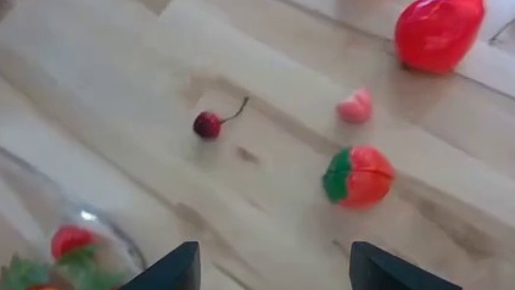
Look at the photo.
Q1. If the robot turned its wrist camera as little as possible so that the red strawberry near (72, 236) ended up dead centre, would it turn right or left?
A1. left

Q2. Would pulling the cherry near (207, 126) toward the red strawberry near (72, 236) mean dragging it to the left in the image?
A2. yes

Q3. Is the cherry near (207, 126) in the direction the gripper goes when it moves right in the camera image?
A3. no

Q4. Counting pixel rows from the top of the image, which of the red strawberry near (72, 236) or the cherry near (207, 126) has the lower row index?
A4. the cherry

